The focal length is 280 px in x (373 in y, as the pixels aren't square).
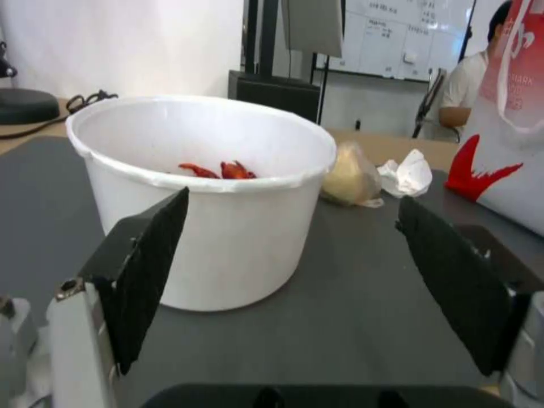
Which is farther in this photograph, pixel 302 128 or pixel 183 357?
pixel 302 128

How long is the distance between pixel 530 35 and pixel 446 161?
345mm

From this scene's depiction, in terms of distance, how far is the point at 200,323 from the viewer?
20.1cm

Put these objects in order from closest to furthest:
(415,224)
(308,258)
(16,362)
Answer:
(16,362), (415,224), (308,258)

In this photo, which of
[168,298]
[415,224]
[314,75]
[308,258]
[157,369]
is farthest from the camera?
[314,75]

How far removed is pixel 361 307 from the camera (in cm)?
23.5

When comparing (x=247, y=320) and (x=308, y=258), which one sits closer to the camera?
(x=247, y=320)

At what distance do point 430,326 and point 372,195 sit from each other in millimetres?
185

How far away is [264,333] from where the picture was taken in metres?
0.20

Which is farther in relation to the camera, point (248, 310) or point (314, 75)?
point (314, 75)

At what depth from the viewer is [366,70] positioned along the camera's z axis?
2.84 meters

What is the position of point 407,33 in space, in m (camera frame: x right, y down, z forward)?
(1.387, -1.336, 2.812)

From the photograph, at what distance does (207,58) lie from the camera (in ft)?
2.32

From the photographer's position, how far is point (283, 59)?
9.115 ft

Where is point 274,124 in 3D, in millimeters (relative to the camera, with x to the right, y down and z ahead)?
(2, -73, 332)

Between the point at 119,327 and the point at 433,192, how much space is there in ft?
1.72

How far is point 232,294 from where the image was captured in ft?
0.66

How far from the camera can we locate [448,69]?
3.01 m

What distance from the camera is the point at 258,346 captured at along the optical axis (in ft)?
0.63

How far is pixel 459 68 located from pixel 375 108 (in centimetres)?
124.4

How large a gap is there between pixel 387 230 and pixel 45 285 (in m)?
0.35

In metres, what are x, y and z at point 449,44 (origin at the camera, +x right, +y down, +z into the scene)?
(1.904, -1.305, 2.936)

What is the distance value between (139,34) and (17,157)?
1.332 feet
